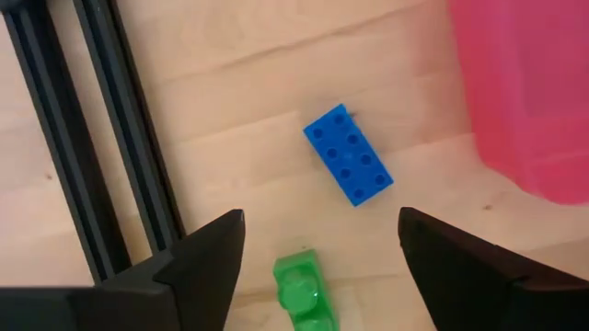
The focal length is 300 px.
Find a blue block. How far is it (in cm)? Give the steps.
Location: (338, 141)
Edge pixels: (322, 116), (374, 195)
Apparent size = sqrt((374 - 322)**2 + (195 - 116)**2) = 95 px
Actual size ~ 6.3 cm
Distance = focal length * actual size / apparent size = 300 * 6.3 / 95 = 19.9 cm
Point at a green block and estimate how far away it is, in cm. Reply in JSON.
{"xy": [304, 295], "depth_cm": 19.7}
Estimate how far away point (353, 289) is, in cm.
22.9
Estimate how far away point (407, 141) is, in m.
0.210
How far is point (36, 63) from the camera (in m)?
0.211
